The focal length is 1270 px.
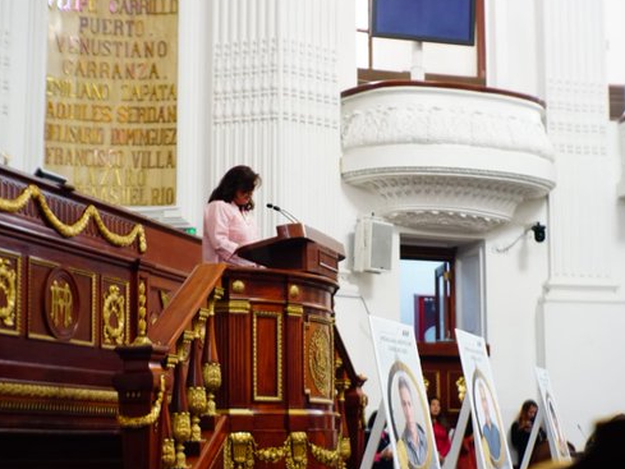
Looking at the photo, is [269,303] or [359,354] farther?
[359,354]

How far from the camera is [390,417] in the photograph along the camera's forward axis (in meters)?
5.82

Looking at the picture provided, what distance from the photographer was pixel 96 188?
41.2ft

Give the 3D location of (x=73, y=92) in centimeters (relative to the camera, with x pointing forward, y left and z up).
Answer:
(1265, 236, 140)

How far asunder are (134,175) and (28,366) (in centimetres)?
602

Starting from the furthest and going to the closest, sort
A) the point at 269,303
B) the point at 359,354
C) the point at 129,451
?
the point at 359,354 → the point at 269,303 → the point at 129,451

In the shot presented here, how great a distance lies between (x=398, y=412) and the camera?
600cm

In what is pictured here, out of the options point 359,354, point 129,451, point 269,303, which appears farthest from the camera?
point 359,354

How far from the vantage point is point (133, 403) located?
5385 mm

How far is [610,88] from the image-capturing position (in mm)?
14668

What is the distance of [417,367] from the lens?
6493mm

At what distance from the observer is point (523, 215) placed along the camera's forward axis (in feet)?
46.1

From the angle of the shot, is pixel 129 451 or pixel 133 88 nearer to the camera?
pixel 129 451

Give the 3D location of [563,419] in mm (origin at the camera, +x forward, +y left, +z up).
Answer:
(13439, -2675, -1980)

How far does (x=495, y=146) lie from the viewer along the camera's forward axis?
1327cm

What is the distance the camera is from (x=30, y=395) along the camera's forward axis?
662cm

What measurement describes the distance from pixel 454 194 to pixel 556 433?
4768 mm

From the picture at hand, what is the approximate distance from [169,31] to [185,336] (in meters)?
7.58

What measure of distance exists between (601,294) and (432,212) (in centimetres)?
217

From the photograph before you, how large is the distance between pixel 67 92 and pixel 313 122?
2482mm

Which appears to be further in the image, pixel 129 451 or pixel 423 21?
pixel 423 21

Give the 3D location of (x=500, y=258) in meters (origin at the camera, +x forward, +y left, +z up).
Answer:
(13.88, -2.07, -0.27)

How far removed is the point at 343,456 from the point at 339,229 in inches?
212
